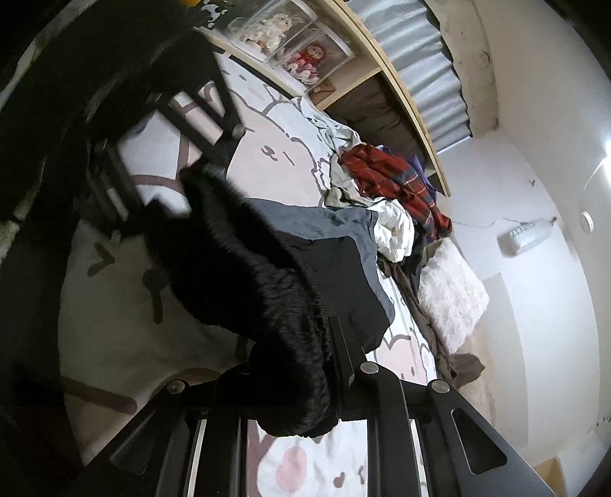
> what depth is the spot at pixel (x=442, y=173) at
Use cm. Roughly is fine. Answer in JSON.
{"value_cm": 105}
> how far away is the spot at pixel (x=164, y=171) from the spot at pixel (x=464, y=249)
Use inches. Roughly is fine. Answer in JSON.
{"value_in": 57}
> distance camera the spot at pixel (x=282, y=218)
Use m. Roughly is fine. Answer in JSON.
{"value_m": 0.28}
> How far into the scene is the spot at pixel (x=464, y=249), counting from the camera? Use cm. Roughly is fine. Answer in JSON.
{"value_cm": 117}
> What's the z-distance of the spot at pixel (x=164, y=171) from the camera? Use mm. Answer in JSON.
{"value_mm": 166}
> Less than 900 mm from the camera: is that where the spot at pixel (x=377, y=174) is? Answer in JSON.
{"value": true}
